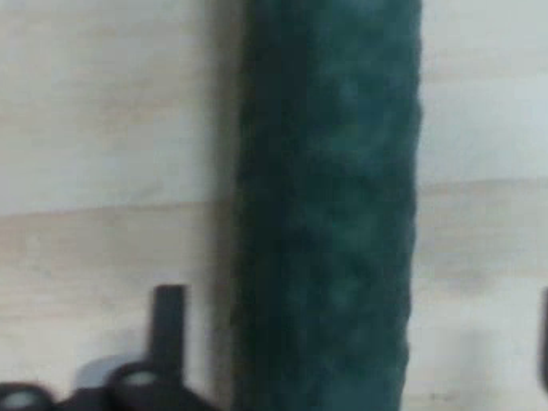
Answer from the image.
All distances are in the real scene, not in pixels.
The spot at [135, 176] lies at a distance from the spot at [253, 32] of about 5.0 cm.
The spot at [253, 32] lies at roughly 20.0 cm from the camera.
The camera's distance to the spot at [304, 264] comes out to 18.9 cm.
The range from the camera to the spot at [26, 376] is 22.6 cm.
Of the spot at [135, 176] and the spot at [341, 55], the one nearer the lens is the spot at [341, 55].
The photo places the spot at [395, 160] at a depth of 19.2 cm.
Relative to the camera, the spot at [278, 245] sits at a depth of 19.2 cm.
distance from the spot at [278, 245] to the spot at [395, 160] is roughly 2.8 cm
